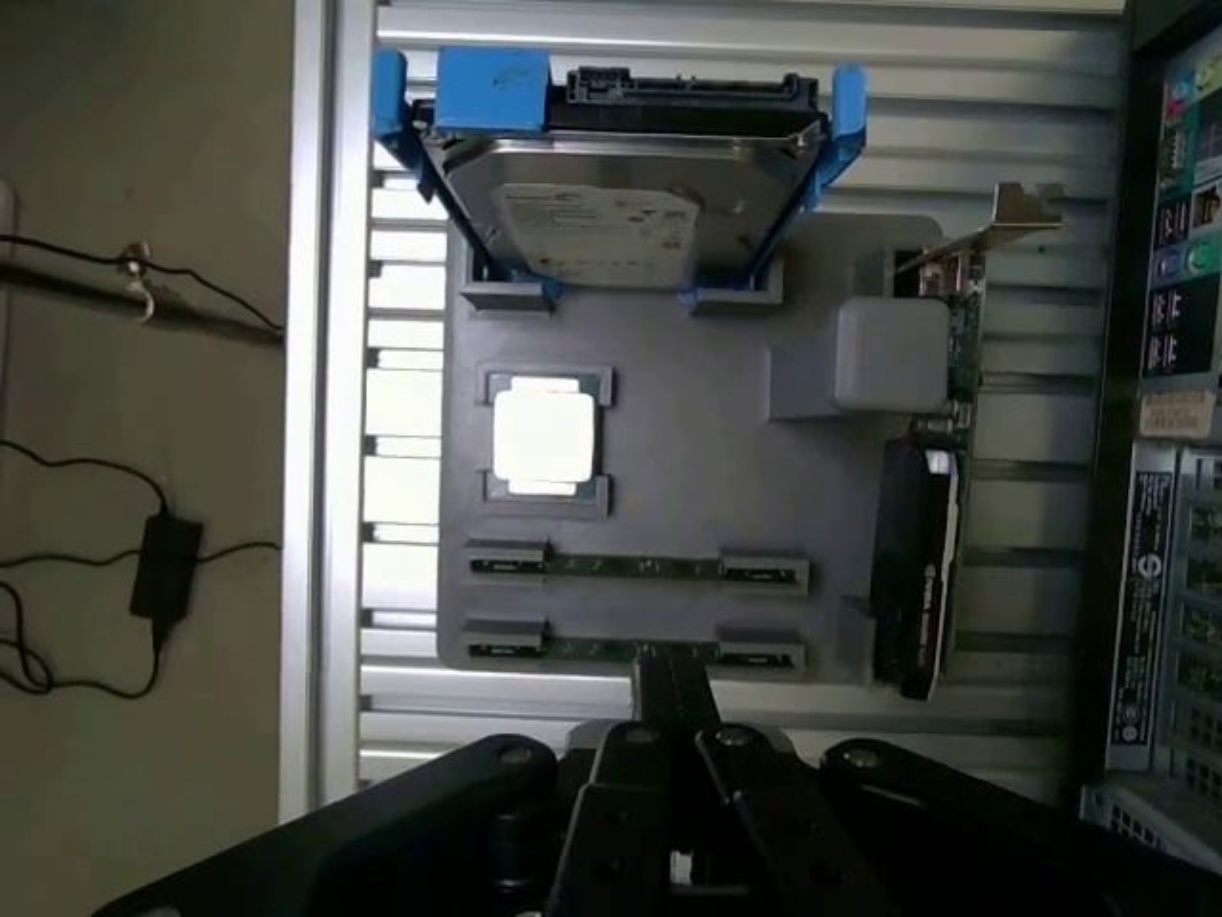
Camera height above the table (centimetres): 34
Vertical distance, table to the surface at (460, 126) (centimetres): 16
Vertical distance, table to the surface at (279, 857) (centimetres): 26
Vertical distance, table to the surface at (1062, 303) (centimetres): 0
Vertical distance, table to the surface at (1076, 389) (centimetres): 0
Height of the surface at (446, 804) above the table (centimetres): 25
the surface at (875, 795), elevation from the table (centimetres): 24
